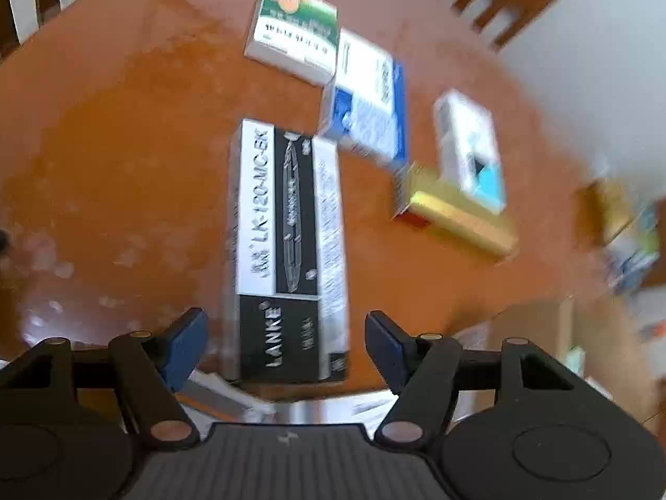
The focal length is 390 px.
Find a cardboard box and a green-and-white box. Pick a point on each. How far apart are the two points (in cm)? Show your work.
Cardboard box: at (273, 171), depth ≈ 21.4 cm
Green-and-white box: at (293, 35), depth ≈ 26.3 cm
Gap across the image ≈ 11.1 cm
Depth gap = 26.3 - 21.4 = 4.9 cm
Total distance = sqrt(gap across the image^2 + depth gap^2) = sqrt(11.1^2 + 4.9^2) = 12.1 cm
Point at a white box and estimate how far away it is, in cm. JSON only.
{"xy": [468, 154], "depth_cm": 31.2}
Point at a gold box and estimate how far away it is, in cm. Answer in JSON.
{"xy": [427, 199], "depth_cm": 26.4}
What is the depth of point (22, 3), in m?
0.893
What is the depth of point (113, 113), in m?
0.202
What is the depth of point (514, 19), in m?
0.799
